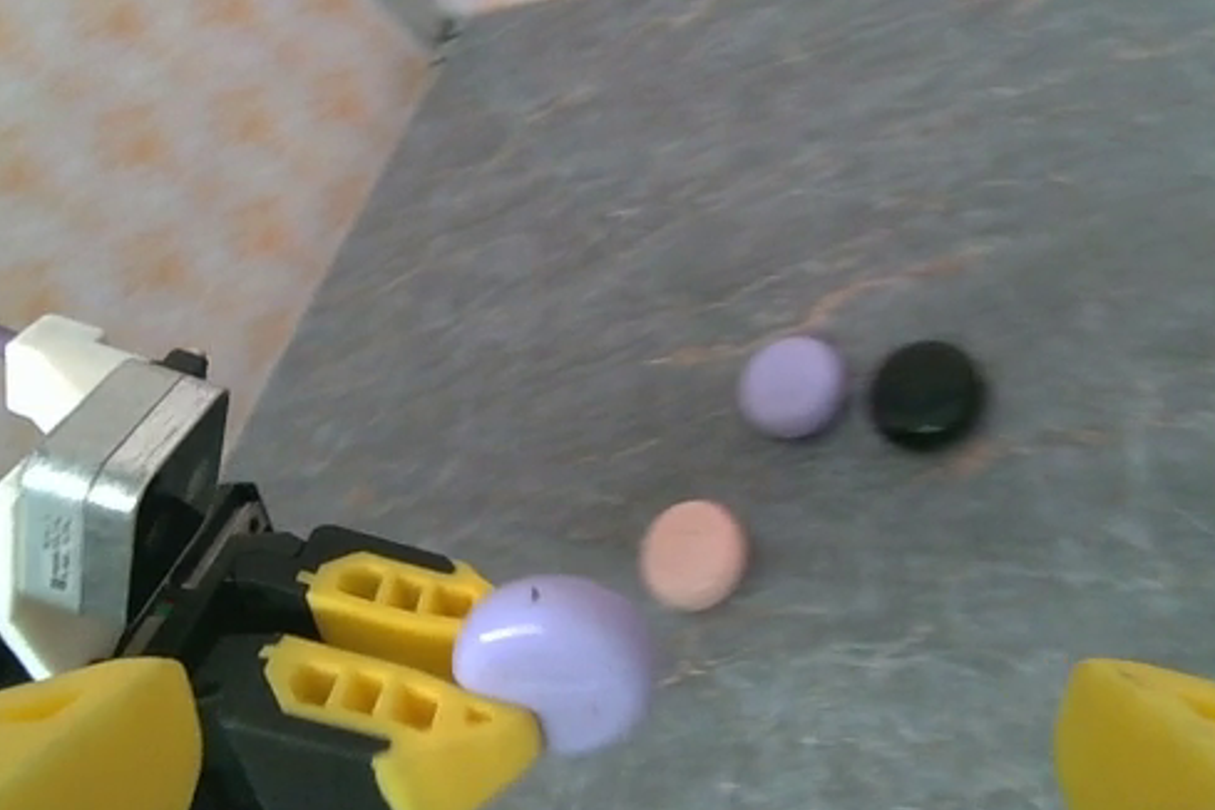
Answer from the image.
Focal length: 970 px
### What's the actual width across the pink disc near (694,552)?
5.1 cm.

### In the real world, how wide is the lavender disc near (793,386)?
5.1 cm.

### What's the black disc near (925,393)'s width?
4.6 cm.

